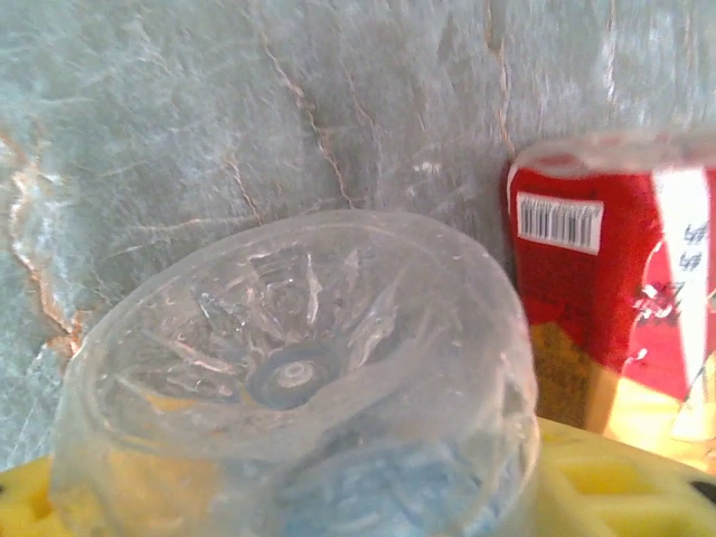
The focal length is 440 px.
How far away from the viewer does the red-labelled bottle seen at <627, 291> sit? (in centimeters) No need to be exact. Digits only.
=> 10
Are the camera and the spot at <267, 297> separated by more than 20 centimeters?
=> nope
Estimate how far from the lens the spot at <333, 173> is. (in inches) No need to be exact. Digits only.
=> 4
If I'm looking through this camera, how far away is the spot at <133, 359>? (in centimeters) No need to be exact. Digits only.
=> 9
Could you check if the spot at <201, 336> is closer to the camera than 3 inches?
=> nope
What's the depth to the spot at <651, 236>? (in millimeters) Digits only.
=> 91
